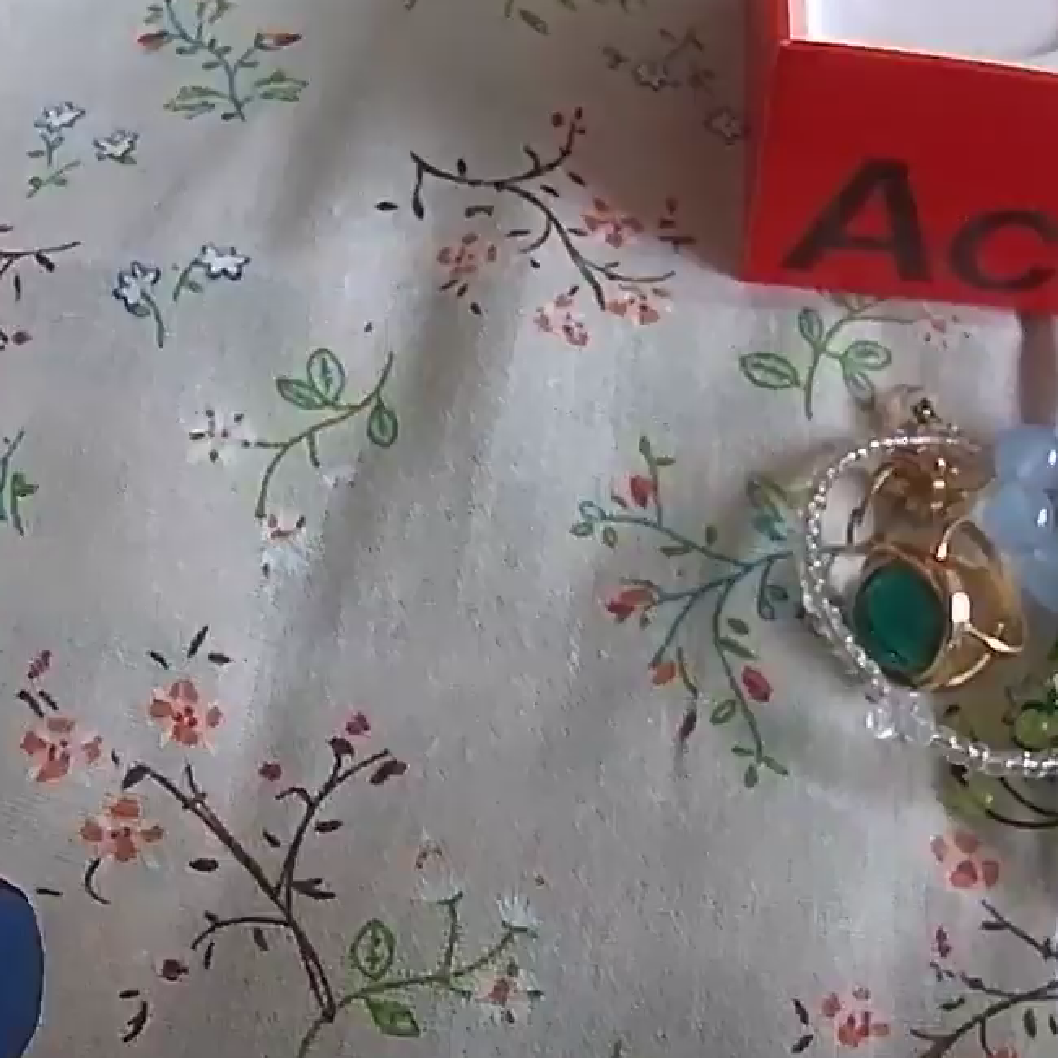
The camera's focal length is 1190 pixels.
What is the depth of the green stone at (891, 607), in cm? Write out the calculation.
Real size ≈ 1.7 cm
Endpoints: (863, 573), (933, 659)
Size in pixels = √((933 − 863)² + (659 − 573)²) = 111 px
Depth = focal length × real size / size in pixels = 1190 × 1.7 / 111 = 18.2 cm
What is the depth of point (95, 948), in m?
0.14
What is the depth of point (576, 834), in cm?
15.7
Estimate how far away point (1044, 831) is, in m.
0.16
